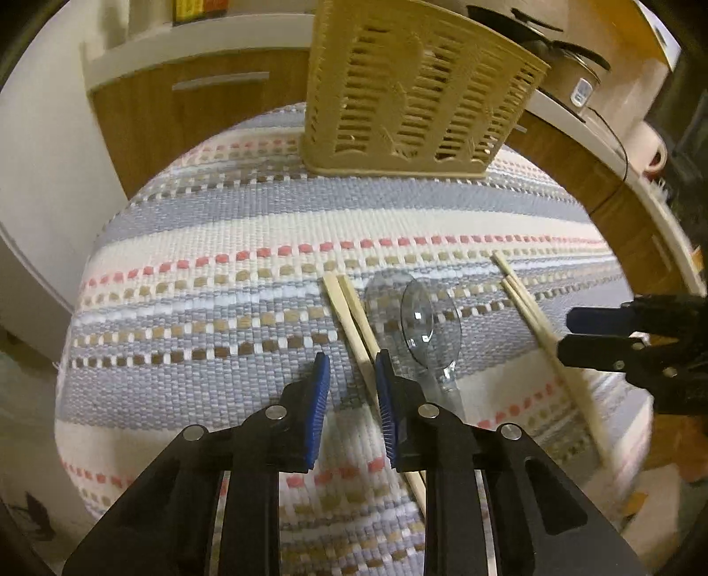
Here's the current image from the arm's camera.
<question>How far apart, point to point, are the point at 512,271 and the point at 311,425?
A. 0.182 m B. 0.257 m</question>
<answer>A</answer>
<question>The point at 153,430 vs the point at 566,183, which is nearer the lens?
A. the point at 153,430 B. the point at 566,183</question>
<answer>A</answer>
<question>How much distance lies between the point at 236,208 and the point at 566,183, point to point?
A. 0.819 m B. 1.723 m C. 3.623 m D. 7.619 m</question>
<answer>A</answer>
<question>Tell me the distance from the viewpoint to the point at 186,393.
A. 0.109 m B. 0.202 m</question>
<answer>A</answer>
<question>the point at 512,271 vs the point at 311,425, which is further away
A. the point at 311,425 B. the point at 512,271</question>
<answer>B</answer>
